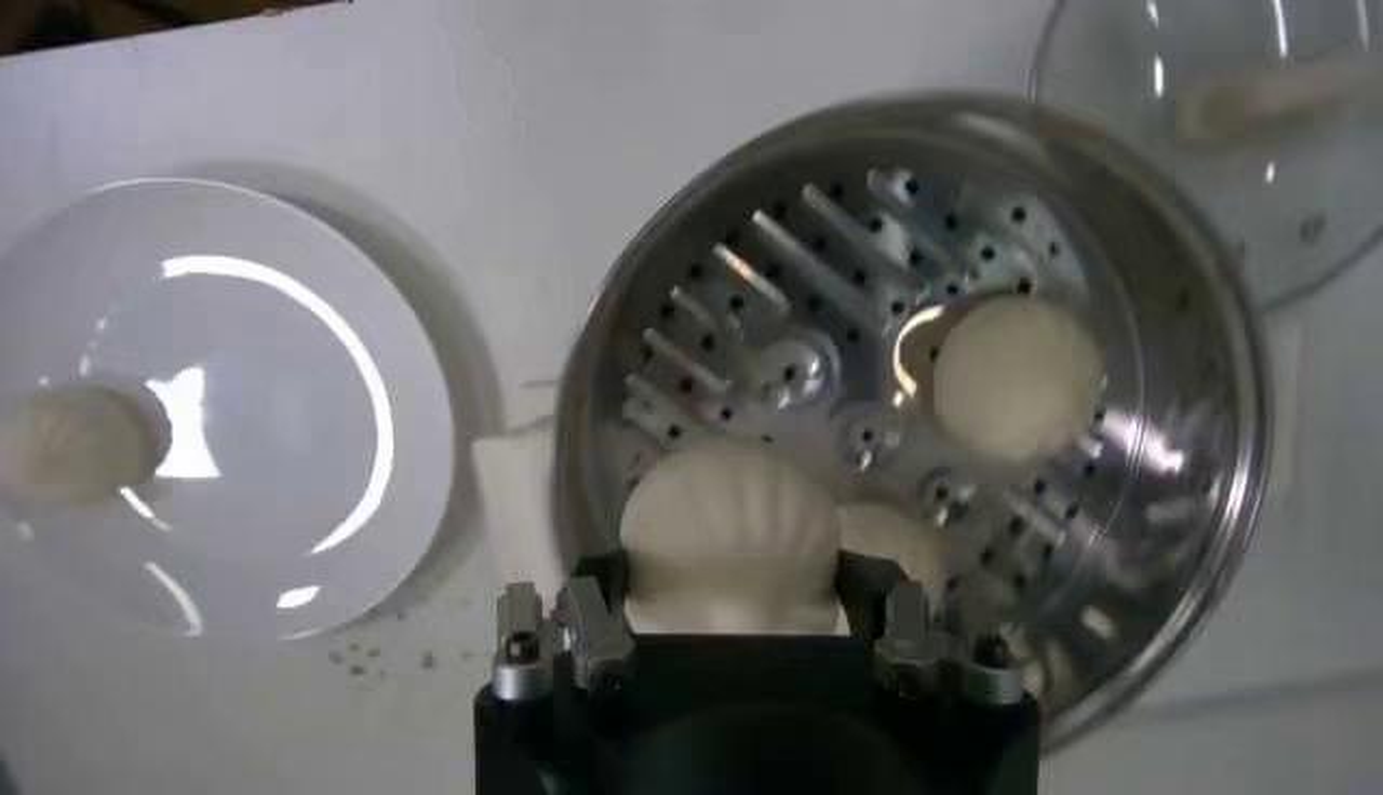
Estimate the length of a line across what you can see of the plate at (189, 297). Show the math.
True span ≈ 31.4 cm
Edge pixels: (226, 184), (226, 634)
Apparent span = 634 − 184 = 450 px
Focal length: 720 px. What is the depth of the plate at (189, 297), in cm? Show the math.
Distance from the camera = focal length × true span ÷ apparent span = 720 × 31.4 ÷ 450 = 50.2 cm
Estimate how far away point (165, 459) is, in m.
0.491
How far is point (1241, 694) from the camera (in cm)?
57.8
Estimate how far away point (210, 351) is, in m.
0.475
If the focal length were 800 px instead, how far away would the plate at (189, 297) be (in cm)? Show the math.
Distance from the camera = focal length × true span ÷ apparent span = 800 × 31.4 ÷ 450 = 55.8 cm
